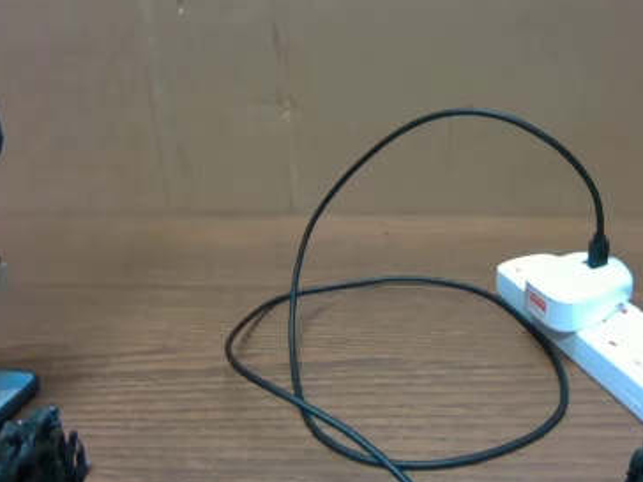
[request] Compare the spot at [147, 440] with the spot at [438, 145]: which one is closer to the camera?
[reply] The spot at [147, 440].
[request] Along the viewing direction, how far away is the spot at [302, 373]? Give it in cm.
[reply] Around 40.2 cm.
[request] Camera-wise, the spot at [287, 286] or the spot at [638, 399], which is closer?
[reply] The spot at [638, 399].
[request] Could you check which is nearer to the camera, the spot at [135, 308] or the spot at [255, 96]?
[reply] The spot at [135, 308].
